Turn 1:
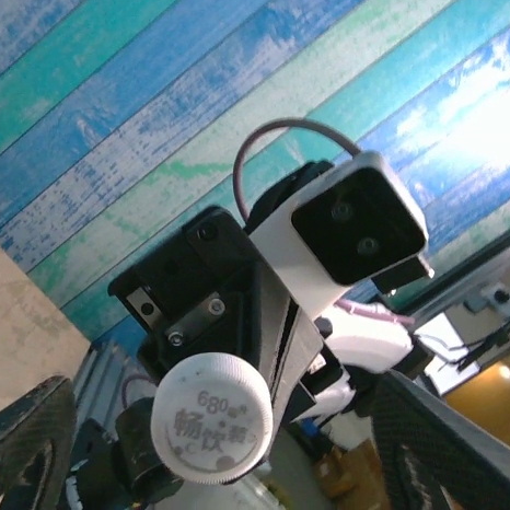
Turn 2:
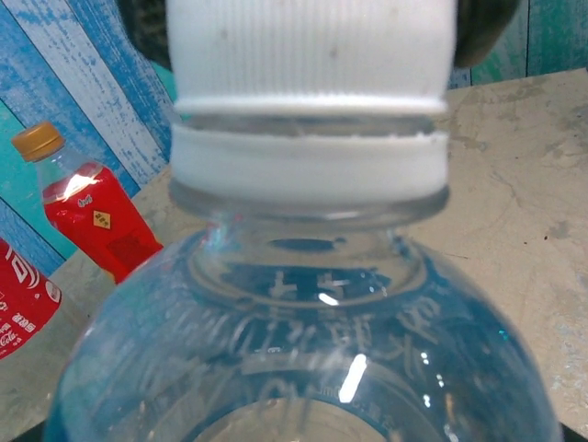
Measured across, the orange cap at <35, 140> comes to 2.9 centimetres.
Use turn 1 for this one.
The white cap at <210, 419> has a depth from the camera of 10.0 centimetres.
